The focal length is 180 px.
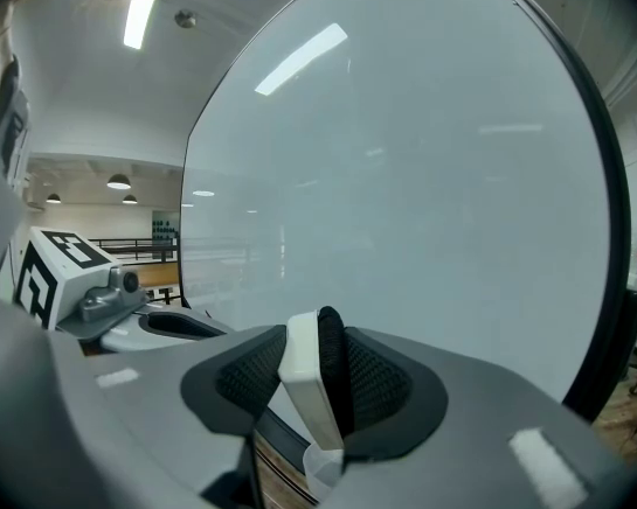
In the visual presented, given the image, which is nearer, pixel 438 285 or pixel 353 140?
pixel 438 285

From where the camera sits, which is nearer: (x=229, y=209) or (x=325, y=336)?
(x=325, y=336)

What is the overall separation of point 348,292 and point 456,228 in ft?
0.33

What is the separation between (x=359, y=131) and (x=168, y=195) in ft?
15.46

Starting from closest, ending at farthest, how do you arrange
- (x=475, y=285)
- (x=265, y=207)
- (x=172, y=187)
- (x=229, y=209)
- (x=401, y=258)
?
(x=475, y=285) < (x=401, y=258) < (x=265, y=207) < (x=229, y=209) < (x=172, y=187)

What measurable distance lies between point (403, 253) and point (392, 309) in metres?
0.04

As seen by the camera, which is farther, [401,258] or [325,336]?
[401,258]

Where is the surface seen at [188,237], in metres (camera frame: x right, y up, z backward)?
(-0.530, 0.063, -0.623)

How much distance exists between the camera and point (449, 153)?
0.308 ft

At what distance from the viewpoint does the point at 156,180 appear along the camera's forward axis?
2784mm

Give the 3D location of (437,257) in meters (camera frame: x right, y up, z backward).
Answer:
(0.081, -0.003, -0.108)

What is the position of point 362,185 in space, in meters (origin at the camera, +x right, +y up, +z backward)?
(0.038, 0.058, -0.140)

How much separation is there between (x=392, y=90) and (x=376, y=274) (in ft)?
0.52

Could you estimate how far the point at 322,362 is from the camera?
3.75 inches

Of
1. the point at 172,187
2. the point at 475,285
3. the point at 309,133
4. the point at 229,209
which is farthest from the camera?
the point at 172,187

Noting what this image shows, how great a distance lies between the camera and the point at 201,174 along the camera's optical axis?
47.9cm

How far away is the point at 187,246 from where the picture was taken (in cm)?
65.4

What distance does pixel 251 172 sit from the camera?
257mm

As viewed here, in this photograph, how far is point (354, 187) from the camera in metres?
0.14

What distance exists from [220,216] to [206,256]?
159 mm

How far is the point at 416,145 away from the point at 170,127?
3.09 meters

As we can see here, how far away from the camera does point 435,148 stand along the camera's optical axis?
0.326 ft

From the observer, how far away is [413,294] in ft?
0.40
